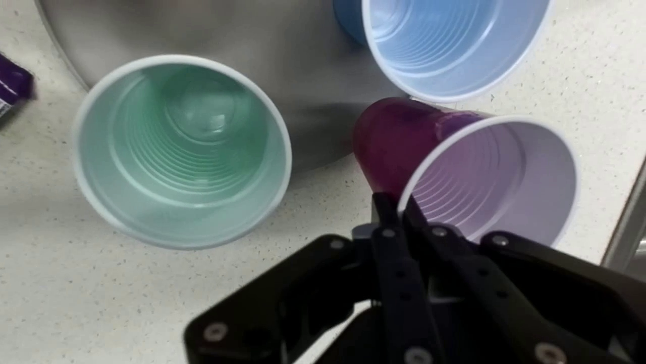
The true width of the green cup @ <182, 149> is 0.090 m.
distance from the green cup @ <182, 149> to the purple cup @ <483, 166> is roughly 0.196 m
